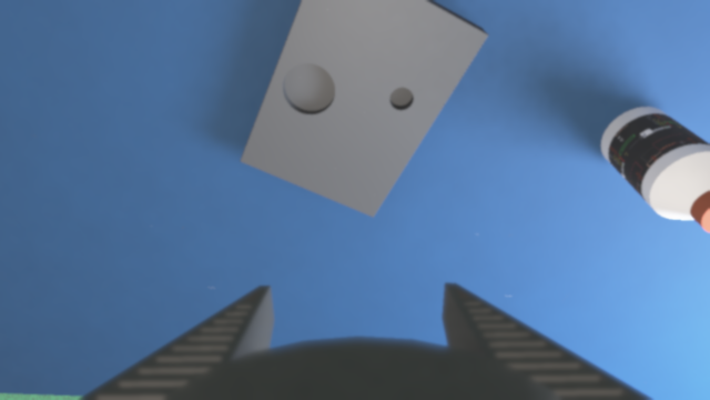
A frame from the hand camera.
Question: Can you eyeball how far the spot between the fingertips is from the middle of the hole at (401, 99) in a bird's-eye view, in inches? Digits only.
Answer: 2

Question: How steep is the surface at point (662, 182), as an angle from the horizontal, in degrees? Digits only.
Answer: 57

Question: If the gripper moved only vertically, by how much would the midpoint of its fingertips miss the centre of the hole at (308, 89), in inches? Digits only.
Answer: 2

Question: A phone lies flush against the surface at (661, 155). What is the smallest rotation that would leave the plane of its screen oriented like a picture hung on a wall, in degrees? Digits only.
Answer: 0

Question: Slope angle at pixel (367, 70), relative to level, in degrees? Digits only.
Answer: 0

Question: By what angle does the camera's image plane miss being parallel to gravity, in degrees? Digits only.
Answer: 57

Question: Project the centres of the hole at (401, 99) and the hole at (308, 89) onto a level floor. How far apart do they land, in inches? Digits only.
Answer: 3

